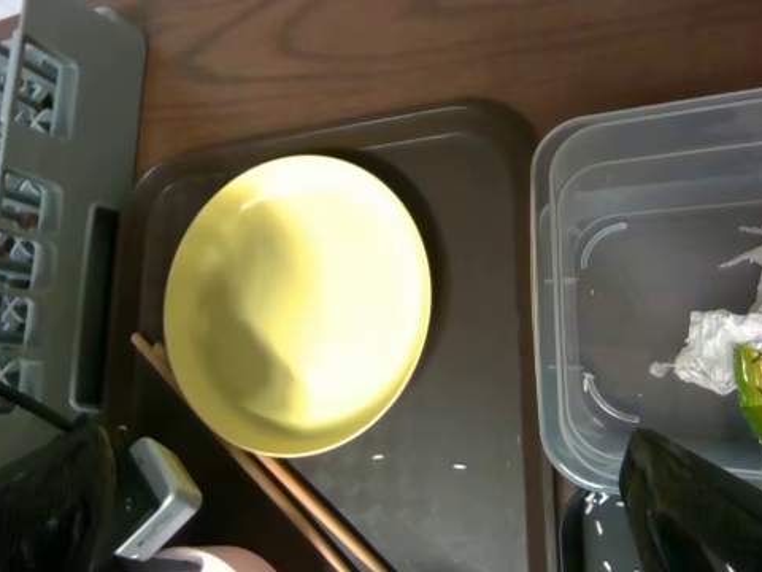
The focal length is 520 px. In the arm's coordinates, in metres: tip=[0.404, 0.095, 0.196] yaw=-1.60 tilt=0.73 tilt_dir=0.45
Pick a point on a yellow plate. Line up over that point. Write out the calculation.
Yellow plate: pixel (299, 301)
Going straight down, the gripper lands at: (503, 419)
Offset right in the picture ≈ -0.124 m
Offset up in the picture ≈ 0.072 m
Picture right, in the arm's axes = (cos(yaw), sin(yaw)) = (cos(-1.60), sin(-1.60)) = (-0.029, -1.000)
Picture up, in the arm's axes = (-sin(yaw), cos(yaw)) = (1.000, -0.029)
Move = offset right × picture right + offset up × picture up = -0.124 × (-0.029, -1.000) + 0.072 × (1.000, -0.029) = (0.076, 0.122) m
Target = tip + move = (0.404, 0.095) + (0.076, 0.122) = (0.480, 0.217) m
Distance to move = √(0.076² + 0.122²) = 0.144 m
Lined up before the move (within 0.02 m)? 0.144 ≥ 0.02, so no
